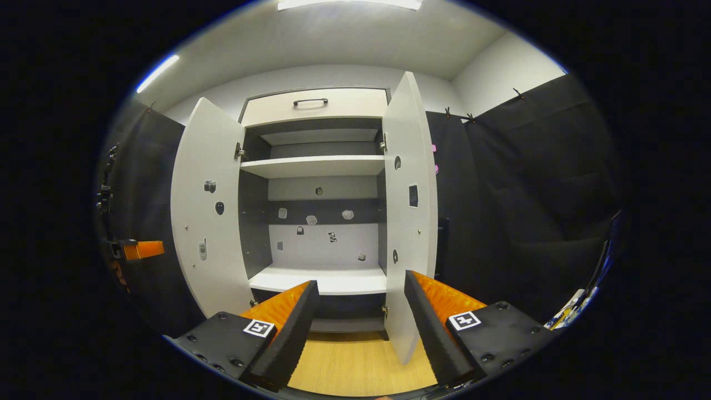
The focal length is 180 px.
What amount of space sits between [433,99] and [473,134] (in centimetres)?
77.8

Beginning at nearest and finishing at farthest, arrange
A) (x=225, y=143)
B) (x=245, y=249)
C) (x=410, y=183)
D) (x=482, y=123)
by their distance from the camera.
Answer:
(x=410, y=183)
(x=225, y=143)
(x=245, y=249)
(x=482, y=123)

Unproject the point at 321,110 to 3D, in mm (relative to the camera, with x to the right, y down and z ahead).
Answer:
(-113, -346, 498)

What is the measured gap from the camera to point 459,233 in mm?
976

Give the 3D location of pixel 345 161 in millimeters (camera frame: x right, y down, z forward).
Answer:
(-33, -149, 529)

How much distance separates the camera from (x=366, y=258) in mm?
806

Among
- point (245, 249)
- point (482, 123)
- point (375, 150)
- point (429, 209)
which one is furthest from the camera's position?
point (482, 123)

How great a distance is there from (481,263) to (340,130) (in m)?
1.246

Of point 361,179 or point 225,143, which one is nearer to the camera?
point 225,143

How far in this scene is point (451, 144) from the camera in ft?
3.388

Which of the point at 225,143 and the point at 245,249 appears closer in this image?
the point at 225,143

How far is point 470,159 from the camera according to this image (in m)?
1.023

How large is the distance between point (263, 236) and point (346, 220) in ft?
1.283

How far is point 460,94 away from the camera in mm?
1435

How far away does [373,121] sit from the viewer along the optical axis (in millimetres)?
544

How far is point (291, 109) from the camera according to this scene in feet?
1.594

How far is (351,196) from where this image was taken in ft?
2.685

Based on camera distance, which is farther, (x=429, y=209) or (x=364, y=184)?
(x=364, y=184)

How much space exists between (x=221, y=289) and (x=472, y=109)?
7.708 ft

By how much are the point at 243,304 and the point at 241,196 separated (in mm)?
416

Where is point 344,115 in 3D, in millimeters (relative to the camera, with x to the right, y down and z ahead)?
(-39, -325, 506)

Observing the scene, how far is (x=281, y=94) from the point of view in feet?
1.601

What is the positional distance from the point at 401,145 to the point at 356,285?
500 mm
